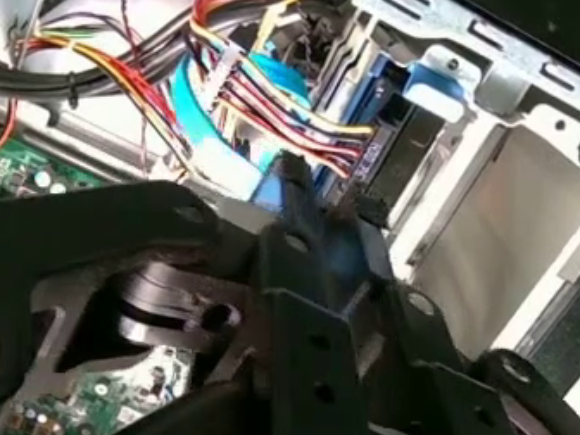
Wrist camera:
- Depth reading at the spot at 465,133?
A. 12 inches
B. 8 inches
- B.
- Of the spot at 63,128 and the spot at 94,247, which lies nearer to the camera?
A. the spot at 94,247
B. the spot at 63,128
- A.
- The spot at 287,346 and the spot at 554,359: how much farther off is the second one?
A. 5 inches
B. 3 inches
- A.
- Give me the depth of the spot at 25,301.
A. 3 inches
B. 5 inches
C. 1 inch
D. 2 inches
- A.
- Checking: how far is the spot at 119,296 from my camera right now?
A. 6 inches
B. 4 inches
- B.
- Please give distance of the spot at 119,296 from the spot at 554,359.
A. 6 inches
B. 4 inches
- A.
